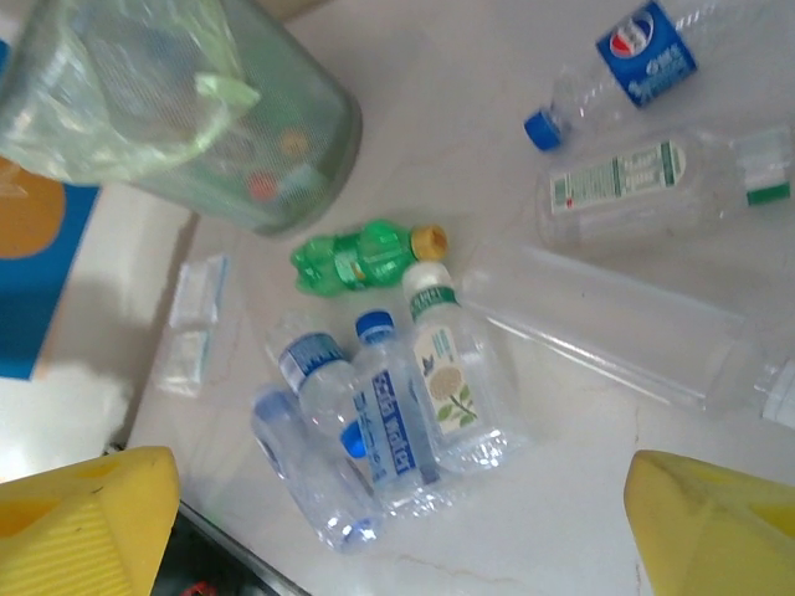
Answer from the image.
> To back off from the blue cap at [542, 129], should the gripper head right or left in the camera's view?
left
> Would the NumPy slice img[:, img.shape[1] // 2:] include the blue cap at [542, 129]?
yes
